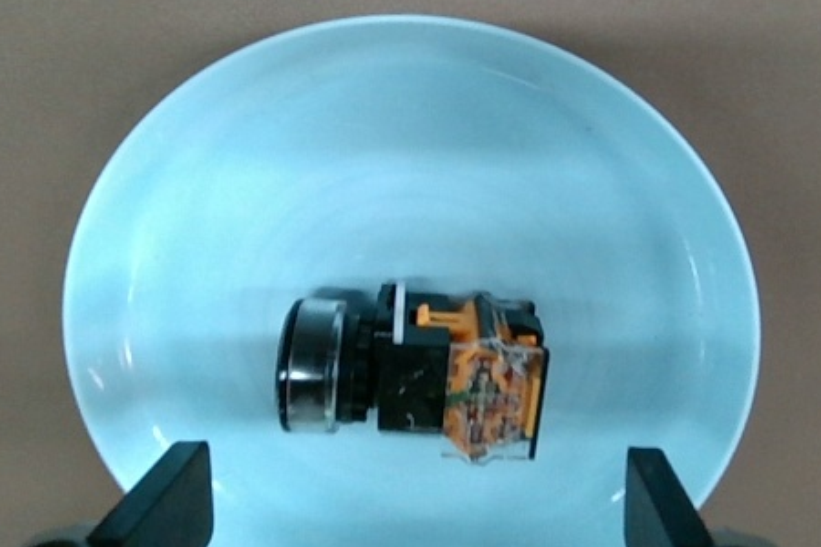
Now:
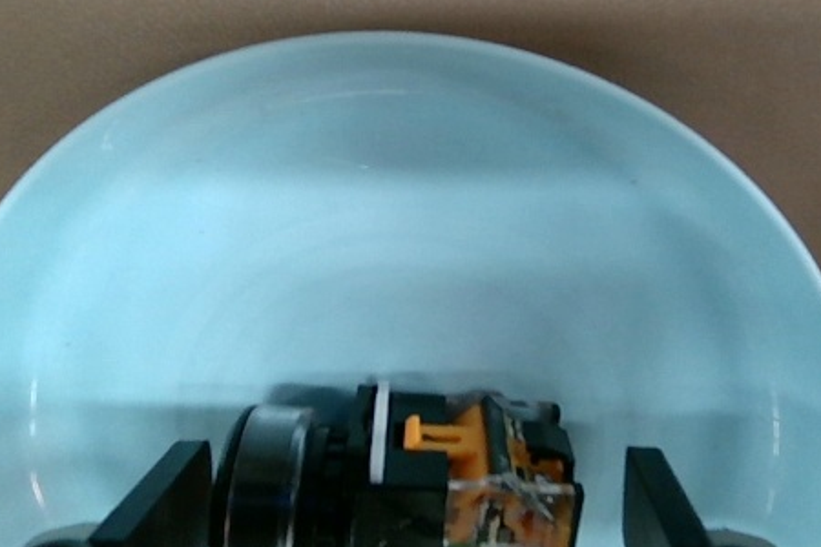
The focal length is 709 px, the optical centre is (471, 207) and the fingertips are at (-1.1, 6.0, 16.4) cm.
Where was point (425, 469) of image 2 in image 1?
[433, 338]
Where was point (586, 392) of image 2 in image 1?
[556, 295]
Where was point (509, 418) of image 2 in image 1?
[496, 310]
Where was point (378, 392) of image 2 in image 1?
[397, 288]
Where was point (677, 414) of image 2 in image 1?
[626, 314]
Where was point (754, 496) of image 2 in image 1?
[683, 375]
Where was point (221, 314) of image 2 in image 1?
[276, 232]
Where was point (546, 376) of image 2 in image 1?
[525, 281]
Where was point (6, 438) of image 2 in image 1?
[110, 326]
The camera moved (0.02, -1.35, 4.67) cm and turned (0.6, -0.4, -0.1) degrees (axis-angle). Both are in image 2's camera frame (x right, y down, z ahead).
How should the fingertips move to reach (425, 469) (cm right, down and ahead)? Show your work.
In image 1: (433, 338)
Lens distortion: small
Corrected for the turn = (433, 338) rotated by (-0.6, 0.4, 0.1) degrees = (438, 346)
Disparity in y = 346 - 469 = -123 px
Pixels from centre = 346 - 207 = 139 px
Depth = (focal length × move down - pixels from centre × move ahead) / disparity = (709 × (-1.35) - 139 × 4.67) / (-123) = (-957.15 - 649.13) / (-123) = -1606.28 / (-123) = 13.1 cm
Right of the camera = (x - centre x) × depth / focal length = (425 - 471) × 13.1 / 709 = -0.8 cm
Down from the camera = (y - centre y) × depth / focal length = (469 - 207) × 13.1 / 709 = 4.8 cm
From the fingertips = (right, down, depth) - fingertips = (-0.8, 4.8, 13.1) - (-1.1, 6.0, 16.4) = (0.3, -1.2, -3.3) cm
Between the fingers? maybe
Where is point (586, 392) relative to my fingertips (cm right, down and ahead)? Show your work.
In image 1: (556, 295)
Lens distortion: small
Corrected for the turn = (556, 295) rotated by (-0.6, 0.4, 0.1) degrees = (561, 303)
Disparity in y = 303 - 392 = -89 px
Pixels from centre = 303 - 207 = 96 px
Depth = (focal length × move down - pixels from centre × move ahead) / disparity = (709 × (-1.35) - 96 × 4.67) / (-89) = (-957.15 - 448.32) / (-89) = -1405.47 / (-89) = 15.8 cm
Right of the camera = (x - centre x) × depth / focal length = (586 - 471) × 15.8 / 709 = 2.6 cm
Down from the camera = (y - centre y) × depth / focal length = (392 - 207) × 15.8 / 709 = 4.1 cm
From the fingertips = (right, down, depth) - fingertips = (2.6, 4.1, 15.8) - (-1.1, 6.0, 16.4) = (3.7, -1.9, -0.6) cm
Between the fingers? no
